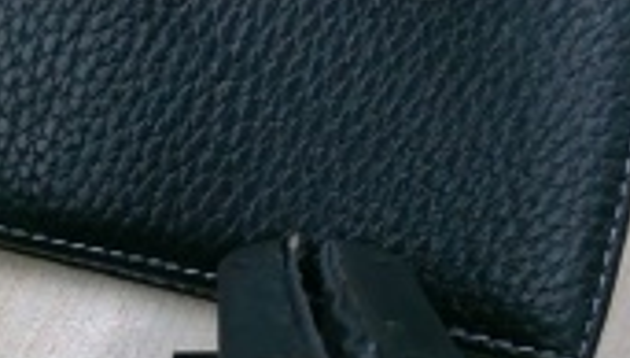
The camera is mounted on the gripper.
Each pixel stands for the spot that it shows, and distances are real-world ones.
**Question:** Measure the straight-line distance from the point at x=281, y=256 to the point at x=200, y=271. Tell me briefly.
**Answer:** Straight line: 1.7 centimeters.

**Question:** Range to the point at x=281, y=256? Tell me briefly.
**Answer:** That's 9.6 centimeters.

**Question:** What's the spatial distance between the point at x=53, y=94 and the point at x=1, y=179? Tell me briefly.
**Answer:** It's about 1.4 centimeters.

